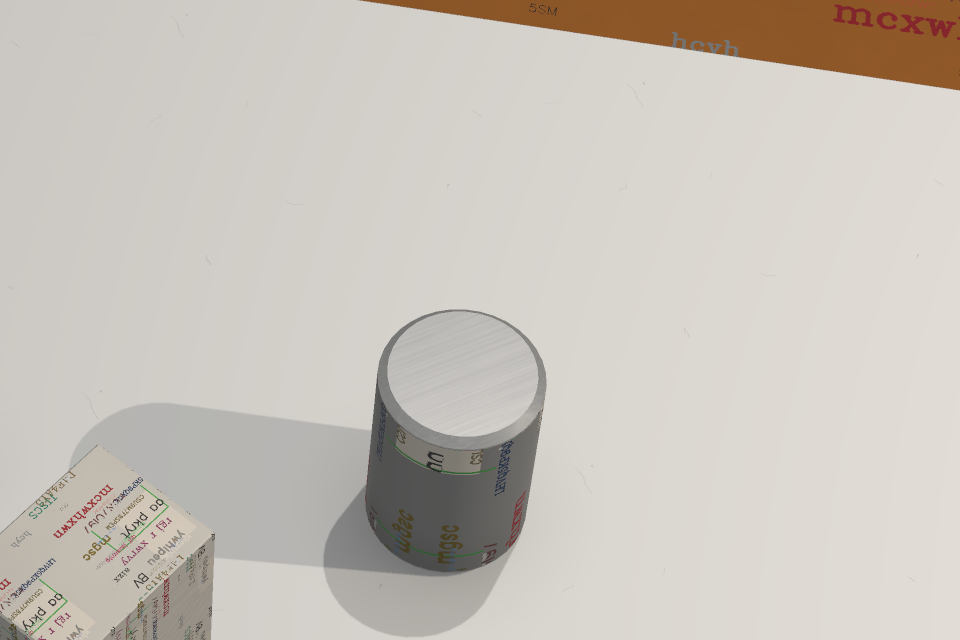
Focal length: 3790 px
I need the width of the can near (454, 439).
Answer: The can near (454, 439): about 0.07 meters.
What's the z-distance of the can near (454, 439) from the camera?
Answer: Around 1.63 meters.
